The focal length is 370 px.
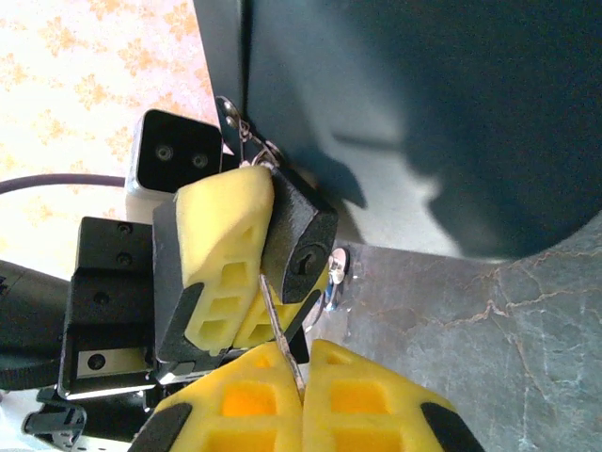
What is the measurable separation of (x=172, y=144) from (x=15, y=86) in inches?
23.27

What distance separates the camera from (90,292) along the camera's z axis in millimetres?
142

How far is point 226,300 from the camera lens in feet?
0.392

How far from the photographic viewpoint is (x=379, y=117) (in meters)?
0.064

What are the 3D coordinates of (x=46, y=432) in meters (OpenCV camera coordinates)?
(-0.168, 0.136, 0.237)

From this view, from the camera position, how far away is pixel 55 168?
612mm

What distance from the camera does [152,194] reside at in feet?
0.579

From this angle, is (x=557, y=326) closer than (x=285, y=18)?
No

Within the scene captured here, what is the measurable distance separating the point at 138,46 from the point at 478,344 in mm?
650

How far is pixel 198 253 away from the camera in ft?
0.349

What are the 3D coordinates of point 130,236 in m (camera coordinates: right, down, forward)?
(-0.075, 0.006, 0.157)

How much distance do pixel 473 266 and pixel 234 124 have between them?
0.134 m

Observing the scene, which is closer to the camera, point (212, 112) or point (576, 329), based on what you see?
point (576, 329)

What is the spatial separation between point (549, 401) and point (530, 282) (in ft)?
0.142

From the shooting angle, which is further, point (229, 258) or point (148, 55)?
point (148, 55)

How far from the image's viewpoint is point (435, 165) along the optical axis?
0.061 m

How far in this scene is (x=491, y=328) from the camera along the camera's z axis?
0.163 metres

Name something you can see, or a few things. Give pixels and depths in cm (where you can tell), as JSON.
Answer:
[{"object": "padlock", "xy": [299, 235], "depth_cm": 9.6}, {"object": "key", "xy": [282, 335]}]
